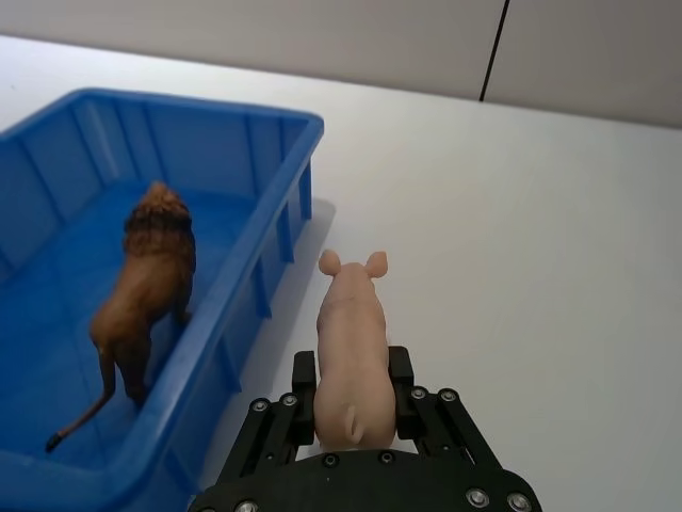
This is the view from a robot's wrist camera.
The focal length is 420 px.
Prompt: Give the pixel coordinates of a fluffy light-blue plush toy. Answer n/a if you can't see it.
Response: n/a

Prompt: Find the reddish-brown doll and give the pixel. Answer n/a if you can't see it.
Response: x=149, y=277

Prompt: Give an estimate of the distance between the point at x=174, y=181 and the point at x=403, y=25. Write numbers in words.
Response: Thirty centimetres.

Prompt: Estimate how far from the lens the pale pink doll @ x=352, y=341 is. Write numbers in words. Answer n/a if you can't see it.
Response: Sixteen centimetres.

